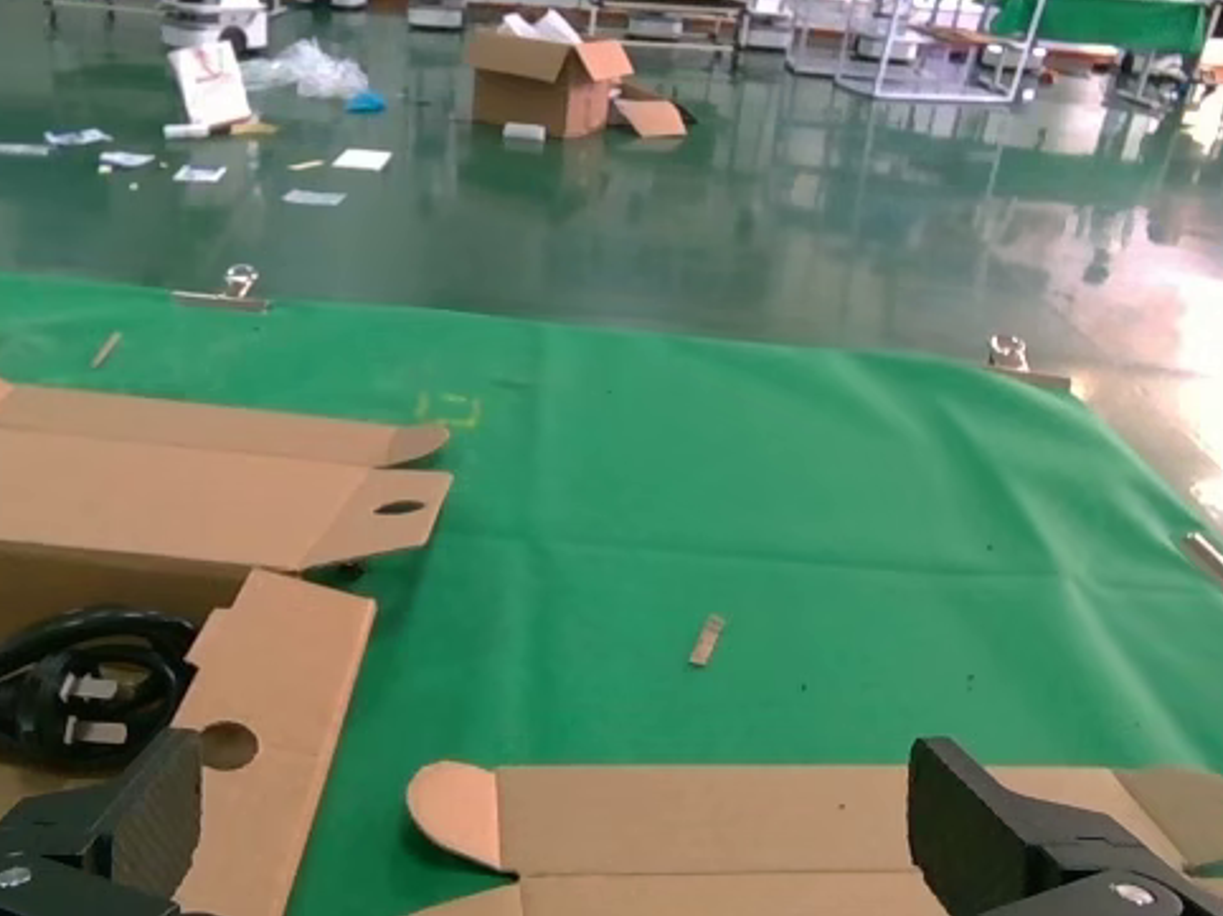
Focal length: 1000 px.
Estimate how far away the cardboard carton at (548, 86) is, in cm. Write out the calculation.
Physical size ~ 56.3 cm
Endpoints: (475, 80), (609, 91)
Size in pixels = sqrt((609 - 475)**2 + (91 - 80)**2) = 134 px
Distance from the camera = focal length * physical size / size in pixels = 1000 * 56.3 / 134 = 420.1 cm
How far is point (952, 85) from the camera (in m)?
5.005
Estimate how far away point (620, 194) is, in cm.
354.2
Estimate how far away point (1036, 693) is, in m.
0.425
